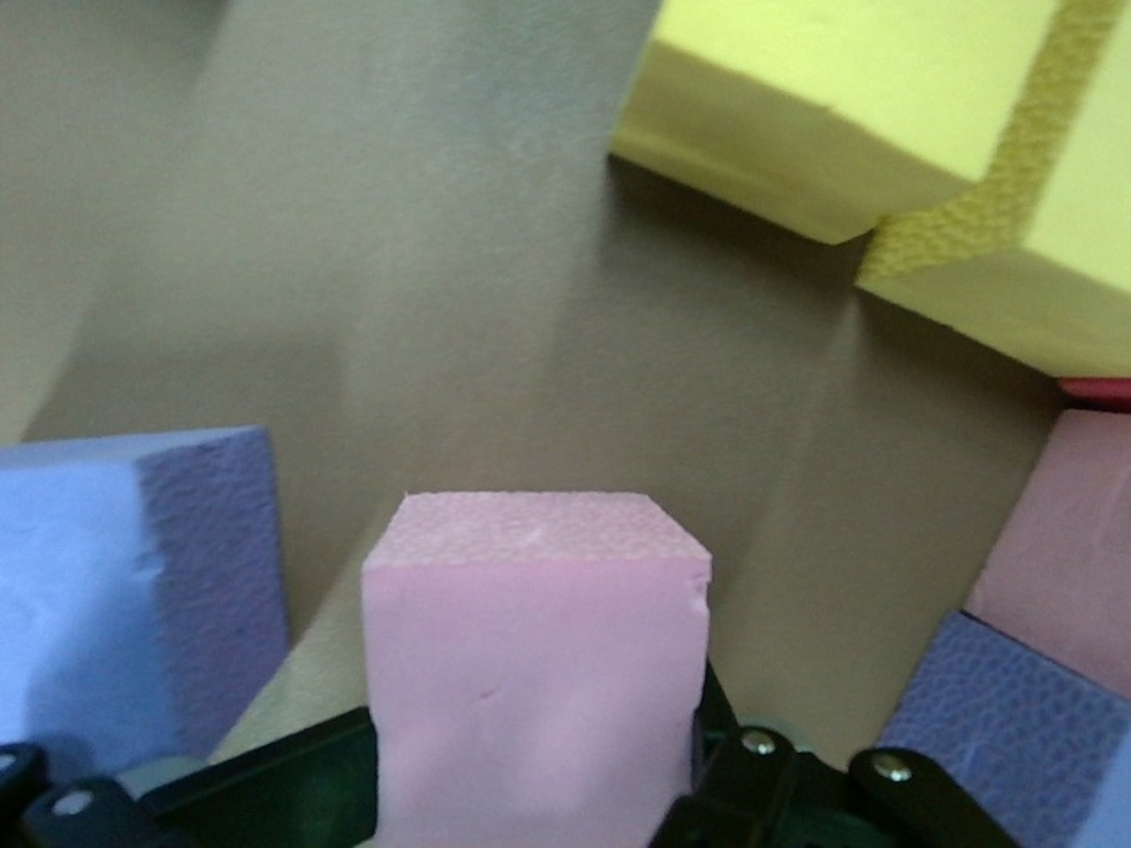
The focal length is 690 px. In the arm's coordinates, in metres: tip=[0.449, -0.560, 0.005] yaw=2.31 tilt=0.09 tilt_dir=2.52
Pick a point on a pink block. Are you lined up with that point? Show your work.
Pink block: at (536, 622)
Where the gripper would land: (527, 690)
Offset right in the image ≈ 0.001 m
Offset up in the image ≈ 0.033 m
Image right, in the arm's axes = (cos(yaw), sin(yaw)) = (cos(2.31), sin(2.31)) = (-0.674, 0.739)
Image up, in the arm's axes = (-sin(yaw), cos(yaw)) = (-0.739, -0.674)
Move = offset right * image right + offset up * image up = 0.001 * (-0.674, 0.739) + 0.033 * (-0.739, -0.674) = (-0.025, -0.022) m
New position = tip + move = (0.449, -0.560) + (-0.025, -0.022) = (0.424, -0.582) m
Distance to move = sqrt((-0.025)^2 + (-0.022)^2) = 0.033 m
Lined up (within 0.02 m)? 0.033 >= 0.02, so no
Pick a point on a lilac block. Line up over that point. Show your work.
Lilac block: at (1034, 741)
Where the gripper would land: (527, 690)
Offset right in the image ≈ 0.109 m
Offset up in the image ≈ -0.006 m
Image right, in the arm's axes = (cos(yaw), sin(yaw)) = (cos(2.31), sin(2.31)) = (-0.674, 0.739)
Image up, in the arm's axes = (-sin(yaw), cos(yaw)) = (-0.739, -0.674)
Move = offset right * image right + offset up * image up = 0.109 * (-0.674, 0.739) + (-0.006) * (-0.739, -0.674) = (-0.069, 0.085) m
New position = tip + move = (0.449, -0.560) + (-0.069, 0.085) = (0.380, -0.475) m
Distance to move = sqrt((-0.069)^2 + 0.085^2) = 0.109 m
Already lined up (within 0.02 m)? 0.109 >= 0.02, so no
